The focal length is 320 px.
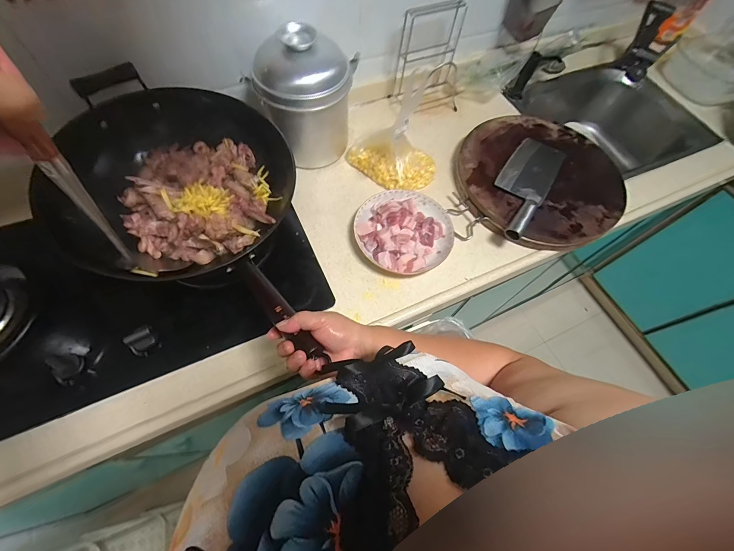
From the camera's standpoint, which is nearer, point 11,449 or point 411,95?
point 11,449

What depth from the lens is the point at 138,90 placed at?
0.57m

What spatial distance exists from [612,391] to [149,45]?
3.172ft

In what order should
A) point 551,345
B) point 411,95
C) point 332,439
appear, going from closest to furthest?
point 332,439 < point 411,95 < point 551,345

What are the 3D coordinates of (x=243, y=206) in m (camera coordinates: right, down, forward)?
(-0.219, -0.122, 0.574)

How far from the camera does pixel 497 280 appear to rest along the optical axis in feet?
2.17

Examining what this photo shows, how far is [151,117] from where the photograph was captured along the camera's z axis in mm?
591

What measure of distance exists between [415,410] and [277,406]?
0.12 m

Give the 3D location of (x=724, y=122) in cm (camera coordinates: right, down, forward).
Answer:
(106.7, -45.4, 96.7)

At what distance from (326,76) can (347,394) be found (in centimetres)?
58.8

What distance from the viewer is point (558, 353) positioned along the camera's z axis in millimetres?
1539

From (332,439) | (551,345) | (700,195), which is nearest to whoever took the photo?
(332,439)

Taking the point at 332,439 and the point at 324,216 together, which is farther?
the point at 324,216

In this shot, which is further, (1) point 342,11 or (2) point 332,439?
(1) point 342,11

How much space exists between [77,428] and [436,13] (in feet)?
3.62

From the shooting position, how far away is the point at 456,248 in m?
0.68

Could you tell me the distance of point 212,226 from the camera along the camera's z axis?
53.2cm

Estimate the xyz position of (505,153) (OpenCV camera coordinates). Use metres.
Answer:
(0.332, -0.291, 0.776)

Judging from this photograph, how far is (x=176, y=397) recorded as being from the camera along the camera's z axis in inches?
20.65

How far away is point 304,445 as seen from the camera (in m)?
0.23

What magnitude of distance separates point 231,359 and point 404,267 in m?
0.35

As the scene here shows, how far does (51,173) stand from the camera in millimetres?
270

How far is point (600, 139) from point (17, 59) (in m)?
1.58
